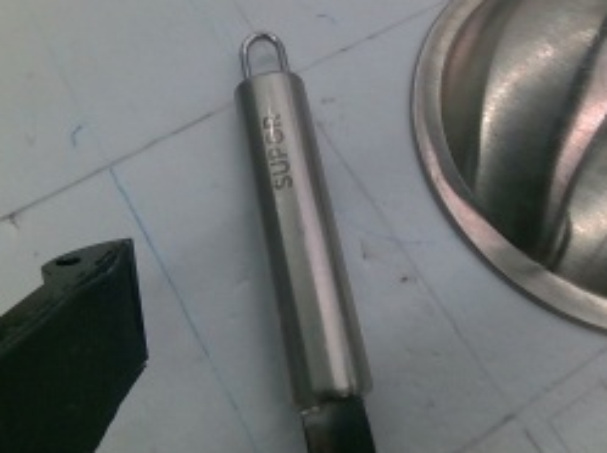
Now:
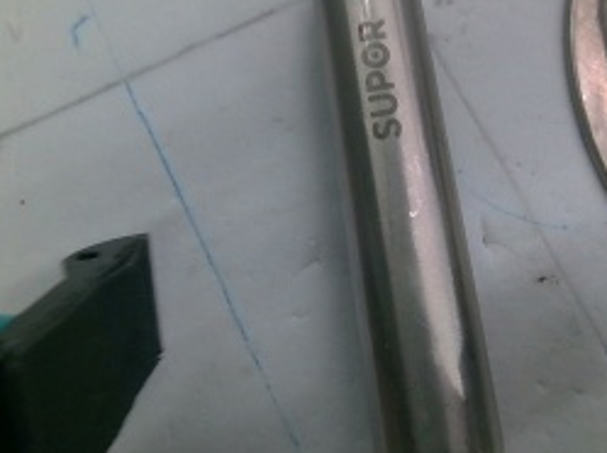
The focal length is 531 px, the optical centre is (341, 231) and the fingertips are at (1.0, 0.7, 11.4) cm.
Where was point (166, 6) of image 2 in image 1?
[138, 115]
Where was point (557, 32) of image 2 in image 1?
[406, 115]
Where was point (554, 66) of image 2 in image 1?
[405, 137]
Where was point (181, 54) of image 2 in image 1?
[148, 146]
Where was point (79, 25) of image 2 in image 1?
[76, 132]
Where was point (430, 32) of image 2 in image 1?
[316, 121]
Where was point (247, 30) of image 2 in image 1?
[193, 127]
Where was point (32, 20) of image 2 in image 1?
[43, 131]
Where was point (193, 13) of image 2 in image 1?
[156, 118]
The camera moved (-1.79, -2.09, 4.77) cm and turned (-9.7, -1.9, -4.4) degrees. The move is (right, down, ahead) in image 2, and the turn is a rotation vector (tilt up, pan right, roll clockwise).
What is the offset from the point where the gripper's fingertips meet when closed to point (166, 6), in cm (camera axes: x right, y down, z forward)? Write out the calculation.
Match in image 1: (138, 115)
Lens distortion: small
Corrected for the turn = (138, 115) rotated by (9.7, 1.9, 4.4) degrees = (161, 3)
Shift in x = 161 - 166 = -5 px, too small to triangulate
Depth ≈ 12.1 cm
Right of the camera = (x - centre x) × depth / focal length = (166 - 341) × 12.1 / 531 = -4.0 cm
Down from the camera = (y - centre y) × depth / focal length = (6 - 231) × 12.1 / 531 = -5.1 cm
Offset = (right, down, depth) - fingertips = (-4.0, -5.1, 12.1) - (1.0, 0.7, 11.4) = (-5.0, -5.8, 0.7) cm
Between the fingers? no
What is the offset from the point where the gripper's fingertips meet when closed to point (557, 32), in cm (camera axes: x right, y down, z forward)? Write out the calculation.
Match in image 1: (406, 115)
Lens distortion: small
Corrected for the turn = (406, 115) rotated by (9.7, 1.9, 4.4) degrees = (441, 22)
Shift in x = 441 - 557 = -116 px
Pixels from centre = 441 - 341 = 100 px
Depth = (focal length × move right - pixels from centre × move ahead) / shift = (531 × (-1.79) - 100 × 4.77) / (-116) = (-950.49 - 477) / (-116) = -1427.49 / (-116) = 12.3 cm
Right of the camera = (x - centre x) × depth / focal length = (557 - 341) × 12.3 / 531 = 5.0 cm
Down from the camera = (y - centre y) × depth / focal length = (32 - 231) × 12.3 / 531 = -4.6 cm
Offset = (right, down, depth) - fingertips = (5.0, -4.6, 12.3) - (1.0, 0.7, 11.4) = (4.0, -5.3, 0.9) cm
Between the fingers? no
